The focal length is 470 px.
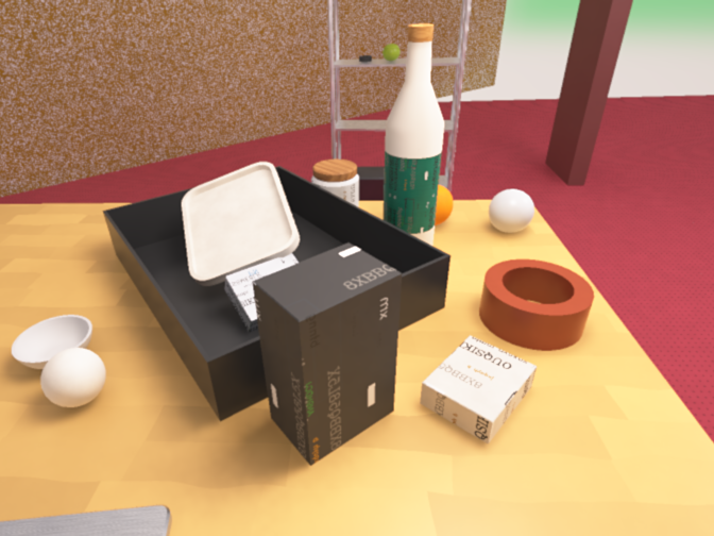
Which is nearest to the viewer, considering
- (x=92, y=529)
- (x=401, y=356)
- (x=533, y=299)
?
(x=92, y=529)

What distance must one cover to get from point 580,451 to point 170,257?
573 mm

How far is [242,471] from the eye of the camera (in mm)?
394

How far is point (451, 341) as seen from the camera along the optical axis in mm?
540

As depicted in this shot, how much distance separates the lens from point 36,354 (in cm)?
50.4

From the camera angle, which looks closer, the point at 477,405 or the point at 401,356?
the point at 477,405

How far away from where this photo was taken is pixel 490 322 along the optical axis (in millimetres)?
552

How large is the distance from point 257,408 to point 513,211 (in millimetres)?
479

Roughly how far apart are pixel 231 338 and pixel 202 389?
0.085 m

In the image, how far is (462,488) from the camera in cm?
38.7

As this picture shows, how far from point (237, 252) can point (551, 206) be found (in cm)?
241.3

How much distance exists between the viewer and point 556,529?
0.361 meters

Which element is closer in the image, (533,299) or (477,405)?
(477,405)

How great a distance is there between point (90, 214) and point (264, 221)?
1.374 ft

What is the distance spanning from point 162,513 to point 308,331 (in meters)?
0.183

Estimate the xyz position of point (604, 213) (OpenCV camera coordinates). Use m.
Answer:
(1.292, -0.287, 2.594)

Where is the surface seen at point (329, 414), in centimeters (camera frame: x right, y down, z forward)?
(-2.3, 12.0, 38.6)

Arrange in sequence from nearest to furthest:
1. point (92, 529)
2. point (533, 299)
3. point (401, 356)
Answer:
point (92, 529) < point (401, 356) < point (533, 299)

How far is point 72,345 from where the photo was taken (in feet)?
1.712

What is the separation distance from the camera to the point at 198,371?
1.472ft

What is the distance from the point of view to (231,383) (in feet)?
1.398

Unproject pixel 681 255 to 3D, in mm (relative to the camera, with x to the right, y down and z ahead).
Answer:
(1433, -53, 2213)
